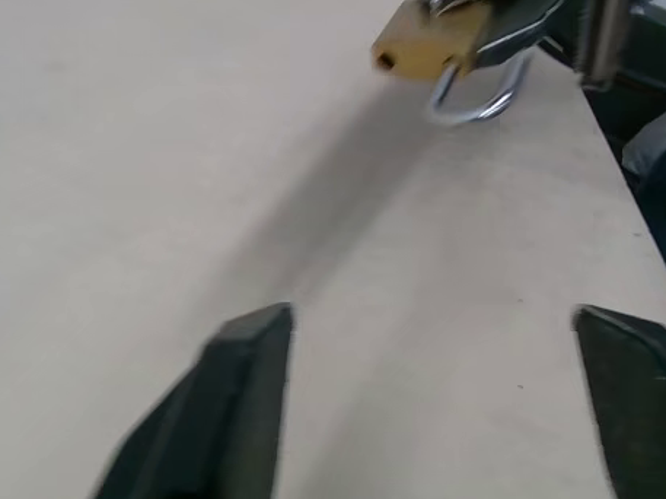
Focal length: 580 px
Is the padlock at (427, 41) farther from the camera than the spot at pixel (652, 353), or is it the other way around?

The padlock at (427, 41) is more distant.

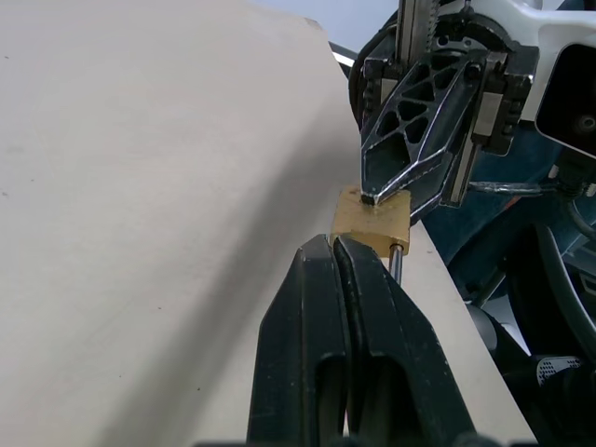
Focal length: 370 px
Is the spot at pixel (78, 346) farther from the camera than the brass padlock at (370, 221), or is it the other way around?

The spot at pixel (78, 346) is more distant.

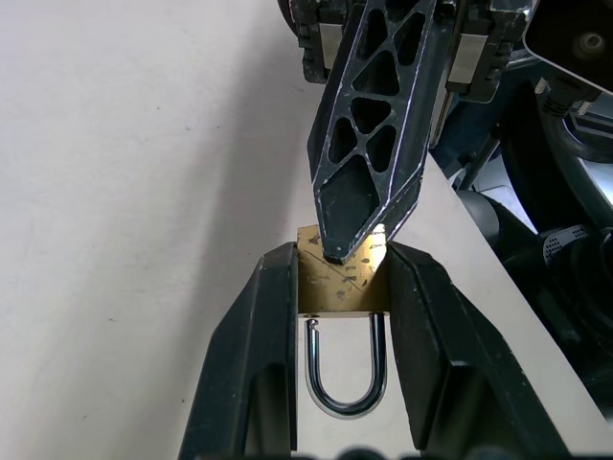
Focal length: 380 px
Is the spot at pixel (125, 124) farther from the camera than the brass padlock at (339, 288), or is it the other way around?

The spot at pixel (125, 124) is more distant.

